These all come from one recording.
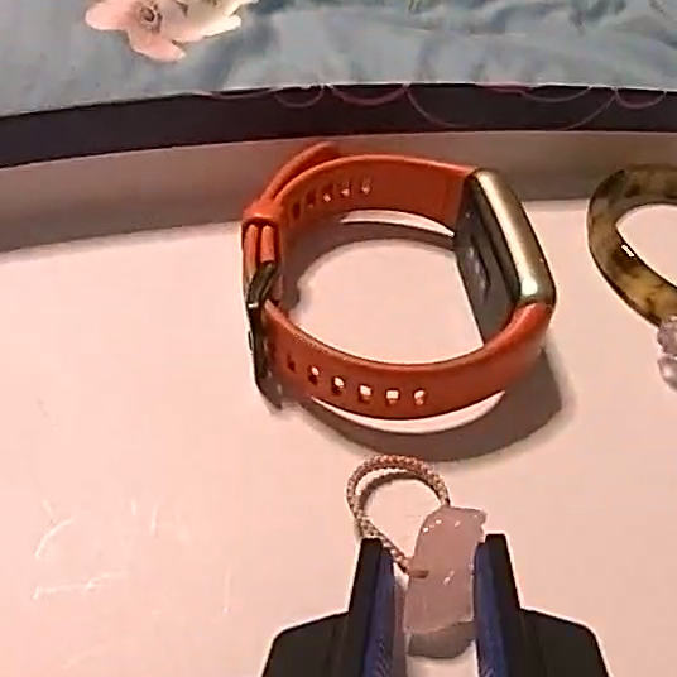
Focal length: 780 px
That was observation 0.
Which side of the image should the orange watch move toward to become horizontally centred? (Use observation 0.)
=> left
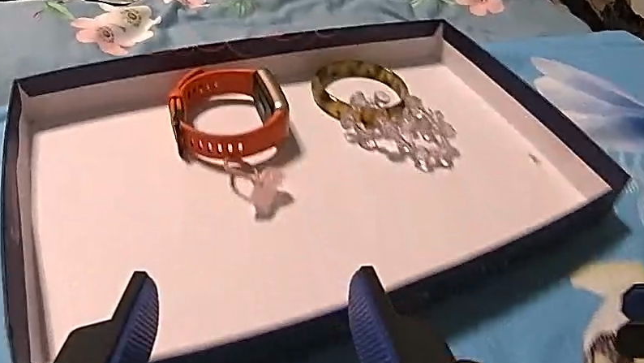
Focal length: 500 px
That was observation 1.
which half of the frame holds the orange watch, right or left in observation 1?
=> left
